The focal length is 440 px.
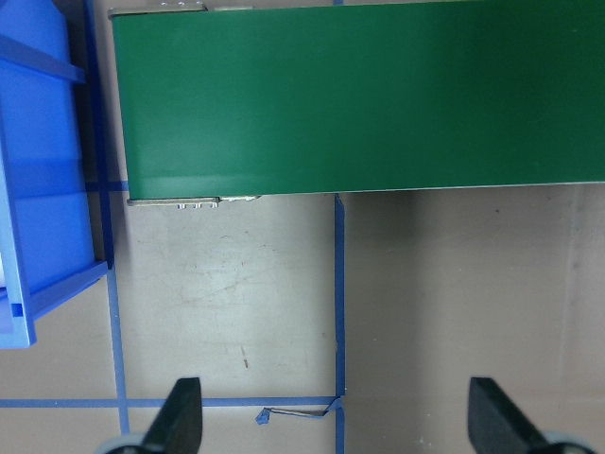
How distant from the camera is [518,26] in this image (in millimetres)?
353

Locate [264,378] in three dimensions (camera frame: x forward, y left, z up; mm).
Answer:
(475, 44, -163)

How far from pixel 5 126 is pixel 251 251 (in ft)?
0.77

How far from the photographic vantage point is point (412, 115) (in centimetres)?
36.3

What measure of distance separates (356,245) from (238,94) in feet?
0.62

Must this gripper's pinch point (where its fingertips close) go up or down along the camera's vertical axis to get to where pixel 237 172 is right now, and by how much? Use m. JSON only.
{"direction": "up", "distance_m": 0.105}

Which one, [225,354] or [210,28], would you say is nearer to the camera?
[210,28]

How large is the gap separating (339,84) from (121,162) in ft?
0.76

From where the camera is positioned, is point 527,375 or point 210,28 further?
point 527,375

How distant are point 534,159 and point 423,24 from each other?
0.473 ft

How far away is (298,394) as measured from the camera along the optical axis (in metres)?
0.48

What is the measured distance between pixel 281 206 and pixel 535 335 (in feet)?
0.99

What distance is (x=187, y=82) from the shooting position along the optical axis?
1.186ft

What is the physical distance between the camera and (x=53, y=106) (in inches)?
15.16

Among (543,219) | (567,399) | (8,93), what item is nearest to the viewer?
(8,93)

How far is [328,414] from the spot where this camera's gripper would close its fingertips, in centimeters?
35.3

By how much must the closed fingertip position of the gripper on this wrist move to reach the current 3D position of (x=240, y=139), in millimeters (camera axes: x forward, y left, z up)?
(208, 66, 132)

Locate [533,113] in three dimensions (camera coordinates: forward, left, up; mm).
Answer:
(362, -189, 95)

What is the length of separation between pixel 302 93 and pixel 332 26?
5.8 cm

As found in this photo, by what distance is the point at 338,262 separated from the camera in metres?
0.45

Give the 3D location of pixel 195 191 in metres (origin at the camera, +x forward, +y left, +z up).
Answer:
(0.374, 0.094, 0.032)

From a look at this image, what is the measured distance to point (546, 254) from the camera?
451mm

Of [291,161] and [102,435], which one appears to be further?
[102,435]

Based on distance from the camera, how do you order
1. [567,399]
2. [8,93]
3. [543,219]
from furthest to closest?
[567,399], [543,219], [8,93]

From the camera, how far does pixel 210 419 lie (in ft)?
1.59

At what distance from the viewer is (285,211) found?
1.465 ft

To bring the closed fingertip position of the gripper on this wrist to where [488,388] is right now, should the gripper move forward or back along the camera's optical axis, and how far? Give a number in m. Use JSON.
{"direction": "back", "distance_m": 0.026}
